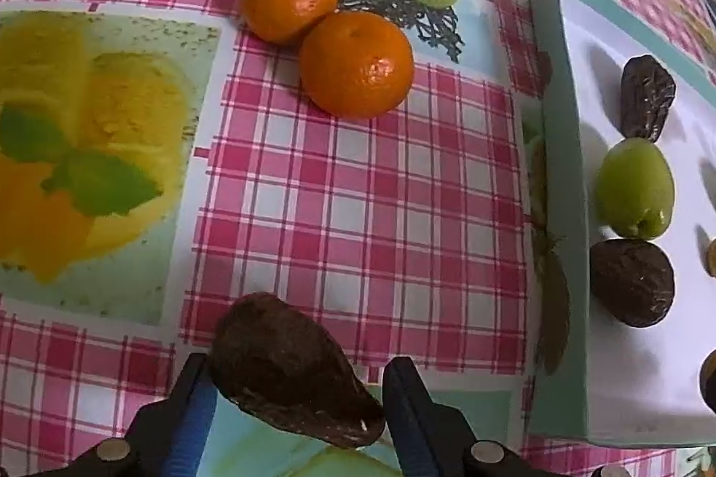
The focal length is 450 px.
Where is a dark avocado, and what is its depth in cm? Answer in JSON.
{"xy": [292, 380], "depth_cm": 9.8}
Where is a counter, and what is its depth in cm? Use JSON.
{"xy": [347, 209], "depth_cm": 14.7}
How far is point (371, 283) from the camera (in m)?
0.142
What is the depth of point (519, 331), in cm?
14.9
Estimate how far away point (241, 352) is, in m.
0.099
